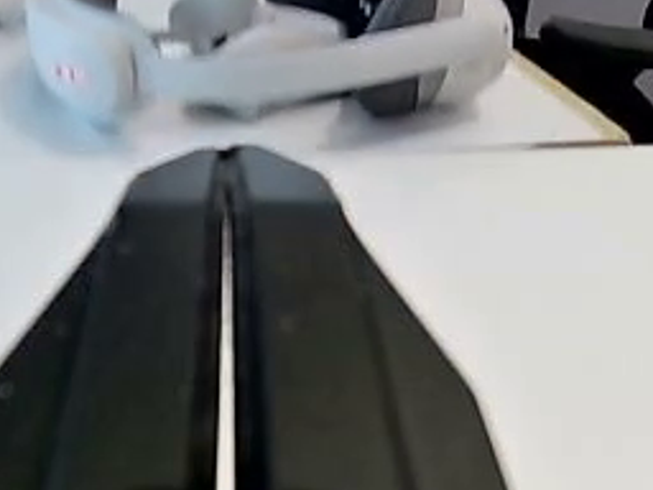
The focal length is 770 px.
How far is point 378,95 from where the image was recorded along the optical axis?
1.578 ft

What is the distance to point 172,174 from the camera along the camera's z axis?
86mm

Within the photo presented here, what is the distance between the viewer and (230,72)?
0.407 m

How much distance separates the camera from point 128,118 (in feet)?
1.485

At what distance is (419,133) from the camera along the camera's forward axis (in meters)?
0.487

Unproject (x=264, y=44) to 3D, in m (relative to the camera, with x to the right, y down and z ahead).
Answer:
(-0.037, -0.121, 0.457)

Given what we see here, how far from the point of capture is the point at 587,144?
50.8 cm

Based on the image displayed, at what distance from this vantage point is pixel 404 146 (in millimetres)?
472

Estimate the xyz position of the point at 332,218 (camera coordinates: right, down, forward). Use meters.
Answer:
(0.001, -0.003, 0.080)

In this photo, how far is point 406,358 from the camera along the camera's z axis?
2.71 inches
